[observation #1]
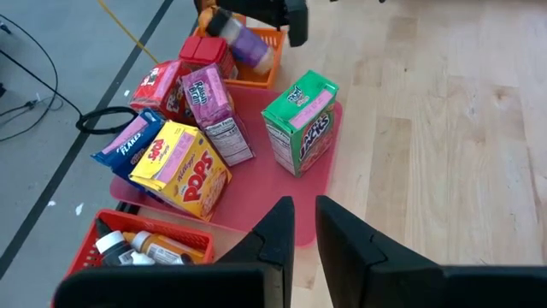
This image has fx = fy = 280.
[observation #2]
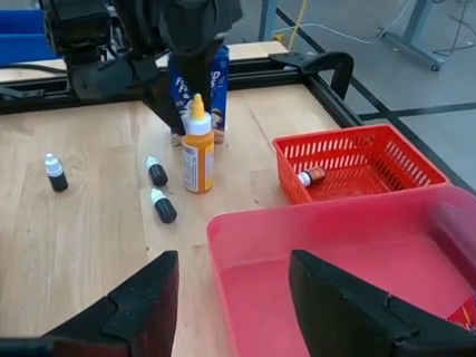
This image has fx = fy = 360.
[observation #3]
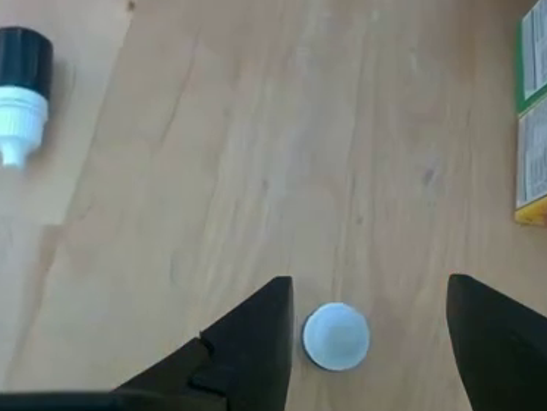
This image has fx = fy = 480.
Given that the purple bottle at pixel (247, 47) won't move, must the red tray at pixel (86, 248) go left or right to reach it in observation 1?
Right

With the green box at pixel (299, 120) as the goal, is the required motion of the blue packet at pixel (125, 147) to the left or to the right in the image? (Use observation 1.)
Right

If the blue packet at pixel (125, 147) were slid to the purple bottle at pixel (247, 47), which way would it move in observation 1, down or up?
Up

